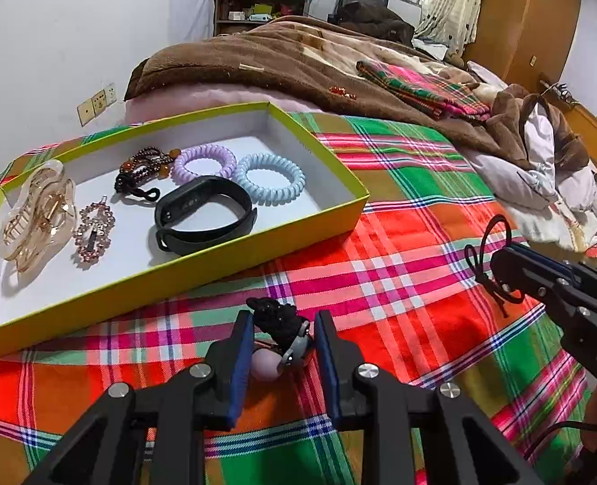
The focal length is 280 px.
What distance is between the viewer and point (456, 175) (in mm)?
275

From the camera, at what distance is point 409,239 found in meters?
0.197

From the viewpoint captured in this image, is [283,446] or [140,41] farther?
[140,41]

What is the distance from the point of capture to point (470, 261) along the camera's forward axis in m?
0.191

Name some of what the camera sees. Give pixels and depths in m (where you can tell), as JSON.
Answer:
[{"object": "blue coil tie", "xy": [270, 178]}, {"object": "folded plaid cloth", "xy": [421, 83]}, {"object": "brown blanket", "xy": [287, 61], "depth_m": 0.433}, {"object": "beaded bracelet", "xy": [144, 170]}, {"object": "black band", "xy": [204, 215]}, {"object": "purple coil tie", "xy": [205, 162]}]

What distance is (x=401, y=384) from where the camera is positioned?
0.069 meters

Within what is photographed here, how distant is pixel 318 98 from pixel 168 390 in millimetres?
421

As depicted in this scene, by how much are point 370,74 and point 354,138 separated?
0.454m

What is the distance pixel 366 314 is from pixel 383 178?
139 millimetres

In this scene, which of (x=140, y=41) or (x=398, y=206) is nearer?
(x=398, y=206)

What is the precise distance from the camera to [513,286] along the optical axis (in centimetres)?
11.6

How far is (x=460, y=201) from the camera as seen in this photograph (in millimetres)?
246

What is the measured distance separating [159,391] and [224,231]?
0.099 m

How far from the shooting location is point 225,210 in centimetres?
18.2

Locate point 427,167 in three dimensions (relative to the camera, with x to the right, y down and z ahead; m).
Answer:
(0.143, -0.083, 0.272)

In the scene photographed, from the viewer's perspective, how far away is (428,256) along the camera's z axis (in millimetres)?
189

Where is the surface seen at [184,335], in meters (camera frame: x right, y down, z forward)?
(-0.059, 0.048, 0.127)
